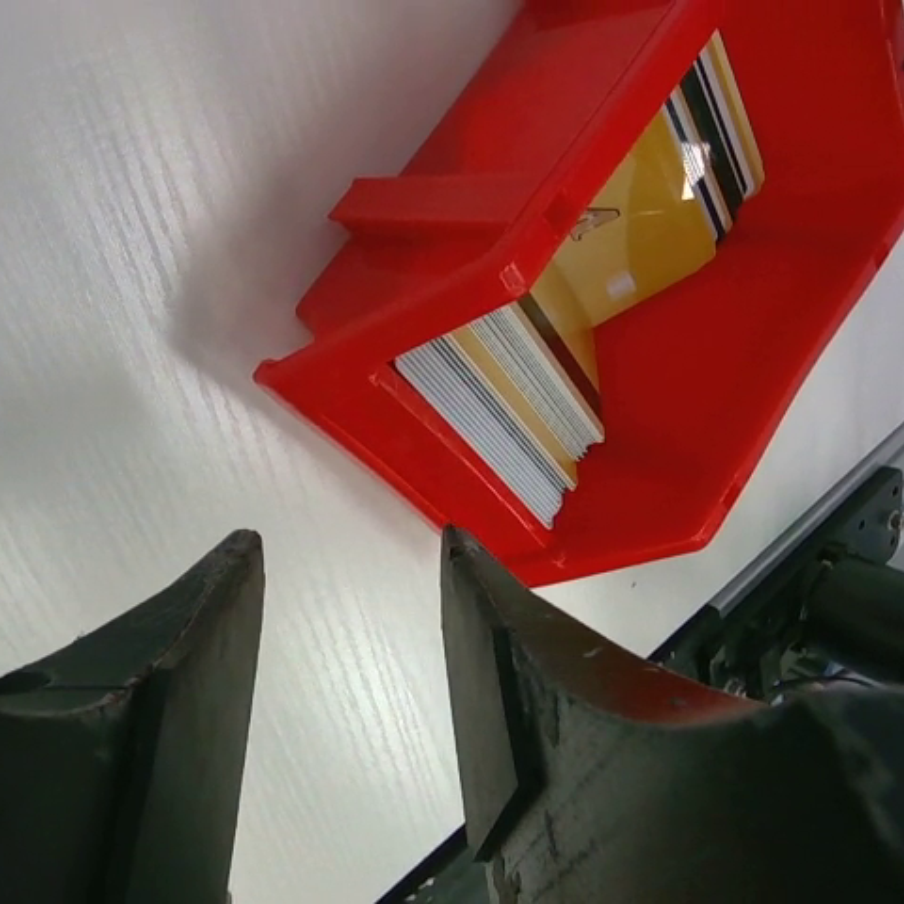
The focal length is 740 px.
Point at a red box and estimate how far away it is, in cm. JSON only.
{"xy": [705, 362], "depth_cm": 22.8}
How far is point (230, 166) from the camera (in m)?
0.183
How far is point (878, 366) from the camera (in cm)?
41.9
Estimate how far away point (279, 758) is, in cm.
24.7
